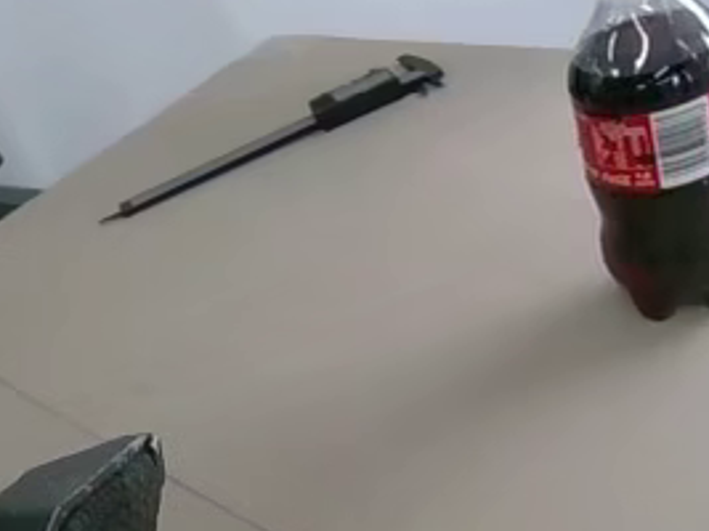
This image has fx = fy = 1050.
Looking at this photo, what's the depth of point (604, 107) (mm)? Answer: approximately 376 millimetres
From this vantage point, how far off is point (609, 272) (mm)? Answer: approximately 427 millimetres
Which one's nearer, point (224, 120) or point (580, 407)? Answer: point (580, 407)
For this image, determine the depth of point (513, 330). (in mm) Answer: approximately 444 millimetres
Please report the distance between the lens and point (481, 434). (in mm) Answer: approximately 398 millimetres
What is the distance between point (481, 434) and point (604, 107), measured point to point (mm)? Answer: approximately 127 millimetres
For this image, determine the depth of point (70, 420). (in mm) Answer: approximately 496 millimetres
